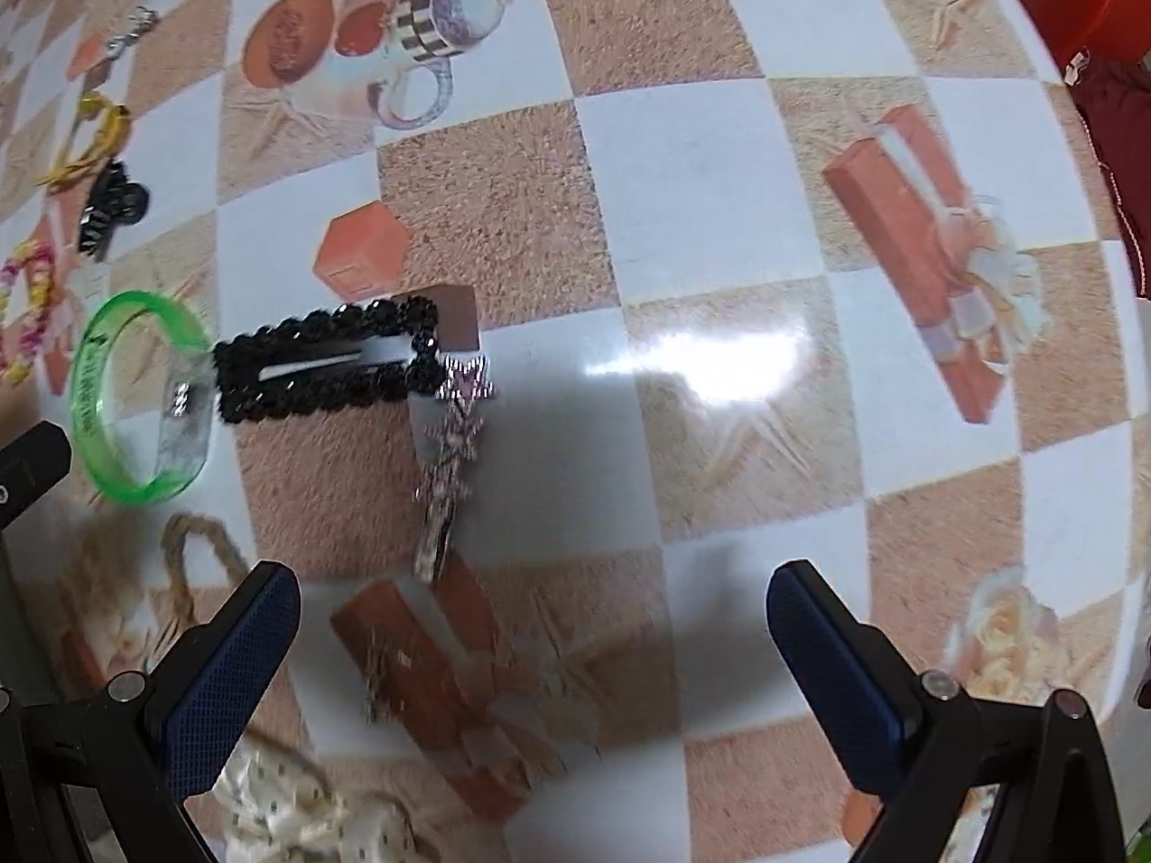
To grasp the black beaded hair clip near (x=328, y=333), the gripper must open about 3.0 cm.
The camera is separated from the black beaded hair clip near (x=328, y=333) by 15.6 cm.
